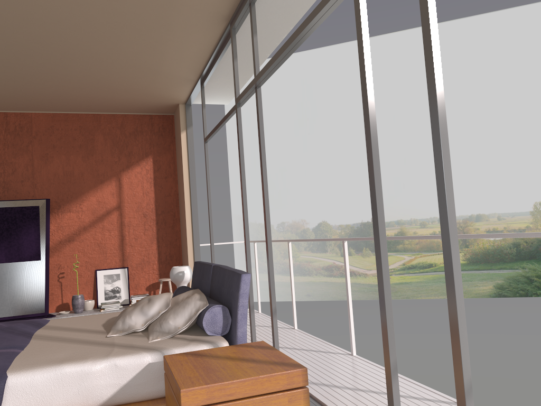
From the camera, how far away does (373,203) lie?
217cm

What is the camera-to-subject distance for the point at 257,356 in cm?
234

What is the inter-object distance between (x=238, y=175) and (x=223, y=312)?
22.4 meters

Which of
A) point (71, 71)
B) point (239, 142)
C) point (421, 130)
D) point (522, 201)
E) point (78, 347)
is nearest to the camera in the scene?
point (78, 347)

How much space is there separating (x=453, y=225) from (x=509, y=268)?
69.6 feet

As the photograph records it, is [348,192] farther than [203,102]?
Yes

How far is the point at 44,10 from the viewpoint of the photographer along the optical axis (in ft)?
12.9

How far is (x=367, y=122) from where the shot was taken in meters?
2.18

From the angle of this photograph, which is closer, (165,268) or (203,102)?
(203,102)

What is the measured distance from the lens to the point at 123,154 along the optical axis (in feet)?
23.3

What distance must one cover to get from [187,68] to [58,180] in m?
2.75

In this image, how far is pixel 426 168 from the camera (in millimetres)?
21759

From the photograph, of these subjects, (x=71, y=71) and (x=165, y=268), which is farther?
(x=165, y=268)

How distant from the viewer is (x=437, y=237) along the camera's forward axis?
9.57 feet

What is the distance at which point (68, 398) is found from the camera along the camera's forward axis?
240 centimetres

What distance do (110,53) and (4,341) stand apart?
3.09 meters

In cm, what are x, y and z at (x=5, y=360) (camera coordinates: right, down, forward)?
(-145, 86, 256)

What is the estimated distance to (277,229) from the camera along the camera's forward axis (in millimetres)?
24208

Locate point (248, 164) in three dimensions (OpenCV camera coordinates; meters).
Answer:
(-1.17, -2.07, 24.92)

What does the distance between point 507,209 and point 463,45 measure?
25.2ft

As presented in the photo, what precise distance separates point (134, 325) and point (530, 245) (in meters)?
20.9

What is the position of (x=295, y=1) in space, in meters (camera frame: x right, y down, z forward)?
(0.21, -1.75, 4.08)

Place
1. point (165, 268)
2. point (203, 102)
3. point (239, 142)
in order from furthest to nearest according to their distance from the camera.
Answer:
point (165, 268) → point (203, 102) → point (239, 142)
